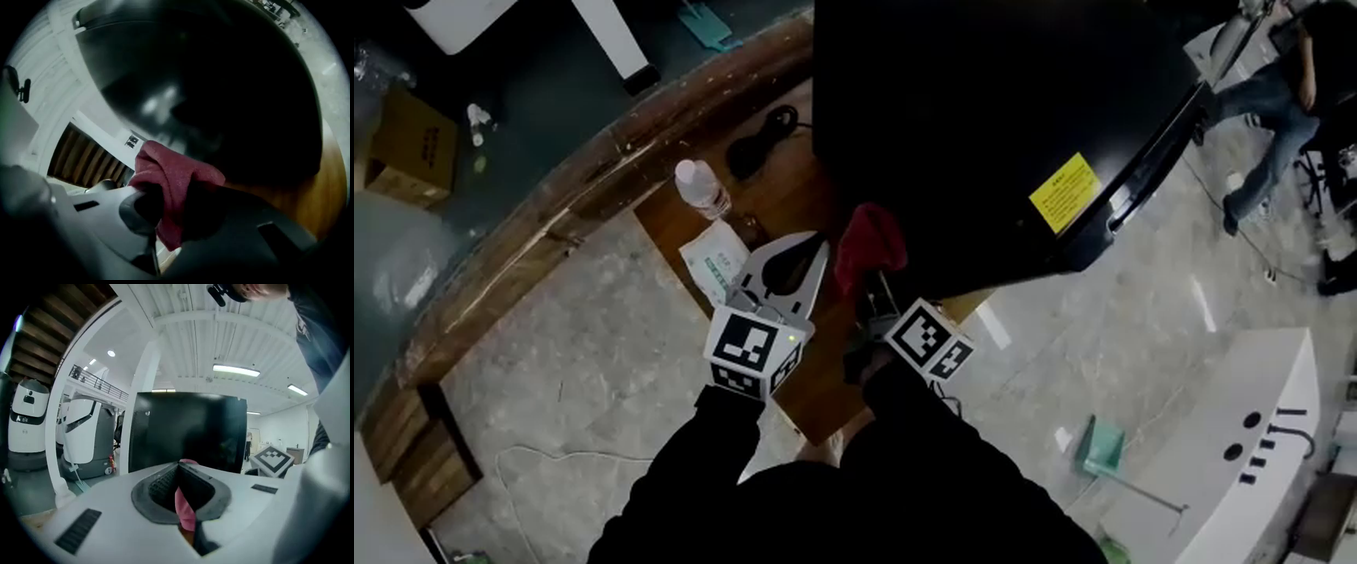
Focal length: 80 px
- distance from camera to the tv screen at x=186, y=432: 248 mm
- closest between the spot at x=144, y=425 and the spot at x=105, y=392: the spot at x=144, y=425
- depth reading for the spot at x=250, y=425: 4681 mm
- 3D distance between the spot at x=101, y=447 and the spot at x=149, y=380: 1194 mm
